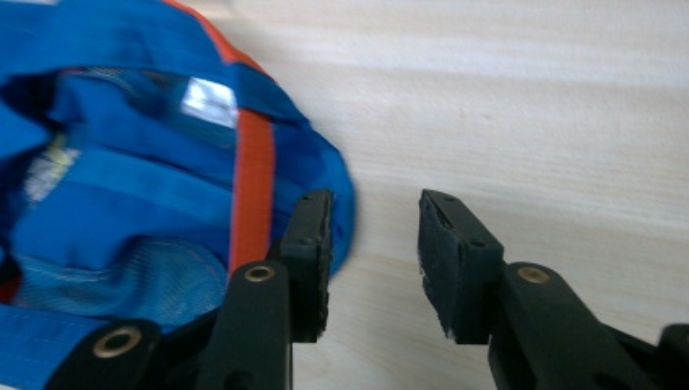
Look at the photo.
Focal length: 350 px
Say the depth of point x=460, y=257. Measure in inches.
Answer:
2.9
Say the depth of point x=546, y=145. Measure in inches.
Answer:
5.3
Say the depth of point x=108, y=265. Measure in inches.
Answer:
5.1
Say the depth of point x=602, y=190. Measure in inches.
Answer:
5.0
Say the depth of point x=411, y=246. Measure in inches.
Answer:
5.6
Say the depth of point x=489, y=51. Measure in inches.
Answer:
5.8
